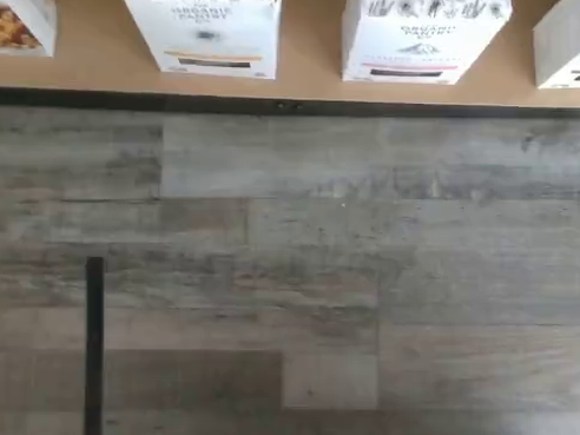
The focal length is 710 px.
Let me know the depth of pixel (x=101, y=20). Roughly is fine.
75 cm
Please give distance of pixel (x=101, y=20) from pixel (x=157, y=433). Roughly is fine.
44 cm
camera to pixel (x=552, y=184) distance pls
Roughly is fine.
81 cm
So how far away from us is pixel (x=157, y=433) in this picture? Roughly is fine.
77 cm
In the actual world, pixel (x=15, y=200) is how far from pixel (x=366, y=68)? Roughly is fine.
41 cm
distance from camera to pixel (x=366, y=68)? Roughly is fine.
71 cm
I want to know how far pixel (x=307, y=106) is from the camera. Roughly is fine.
78 cm
